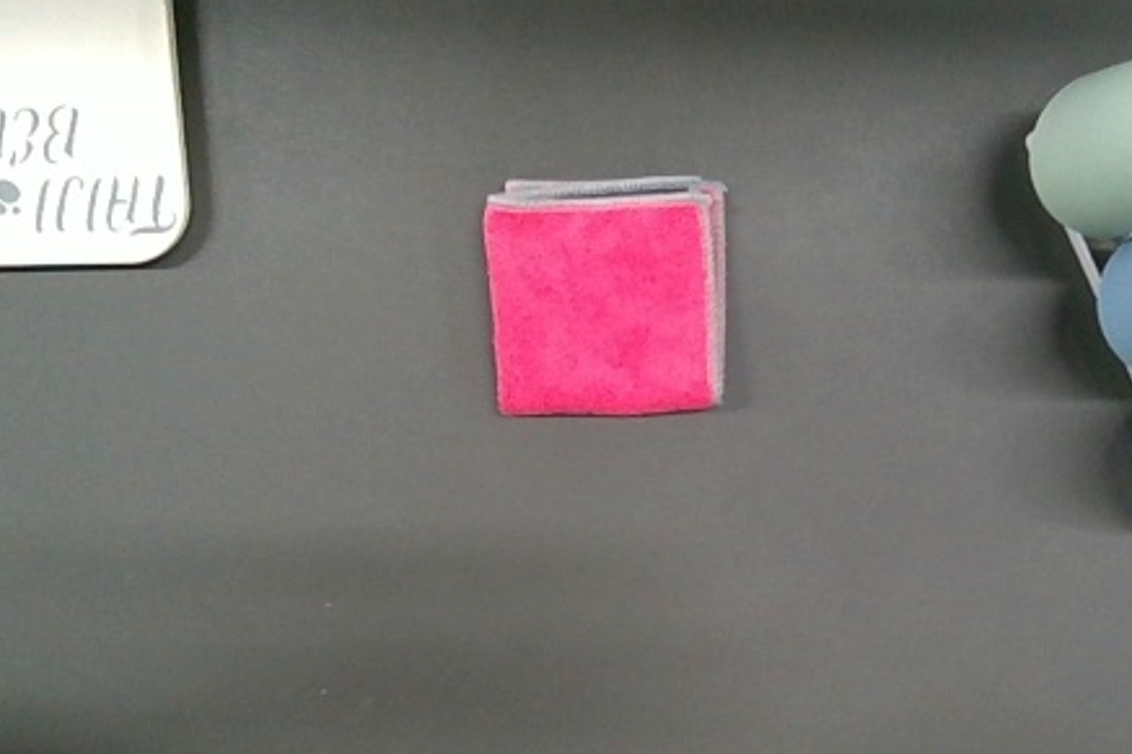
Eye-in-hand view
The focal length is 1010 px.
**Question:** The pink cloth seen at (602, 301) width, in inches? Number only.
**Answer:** 4.8

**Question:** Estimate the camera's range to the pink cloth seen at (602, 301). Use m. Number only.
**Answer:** 0.525

